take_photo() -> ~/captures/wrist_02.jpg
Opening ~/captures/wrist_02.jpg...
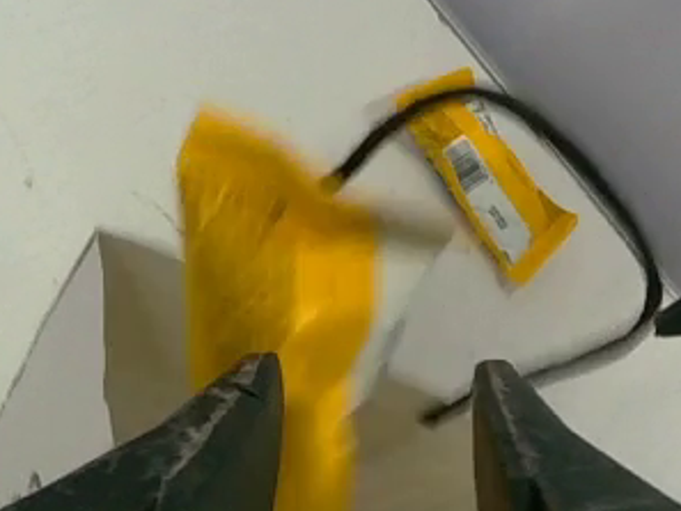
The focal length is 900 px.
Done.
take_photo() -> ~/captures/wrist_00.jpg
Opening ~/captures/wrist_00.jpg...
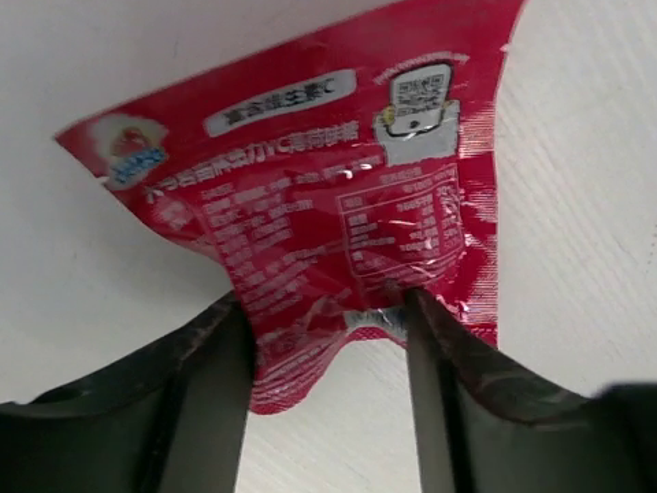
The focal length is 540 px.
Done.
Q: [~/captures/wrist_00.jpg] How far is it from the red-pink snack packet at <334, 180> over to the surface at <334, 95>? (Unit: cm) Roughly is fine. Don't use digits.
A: Two centimetres.
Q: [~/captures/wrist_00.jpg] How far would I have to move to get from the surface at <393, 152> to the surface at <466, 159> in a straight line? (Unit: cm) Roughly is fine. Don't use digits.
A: Two centimetres.
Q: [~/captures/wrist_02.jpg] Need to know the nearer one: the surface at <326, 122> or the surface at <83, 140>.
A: The surface at <83, 140>.
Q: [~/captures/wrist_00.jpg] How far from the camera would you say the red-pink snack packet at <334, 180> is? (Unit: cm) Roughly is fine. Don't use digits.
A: Eleven centimetres.
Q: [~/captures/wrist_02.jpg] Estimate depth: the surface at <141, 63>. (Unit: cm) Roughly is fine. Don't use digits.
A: Fifty centimetres.
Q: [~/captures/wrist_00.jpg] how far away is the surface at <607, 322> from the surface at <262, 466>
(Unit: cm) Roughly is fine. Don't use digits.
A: Twelve centimetres.
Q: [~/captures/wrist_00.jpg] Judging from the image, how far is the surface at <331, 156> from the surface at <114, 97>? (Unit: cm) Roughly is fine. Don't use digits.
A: Six centimetres.
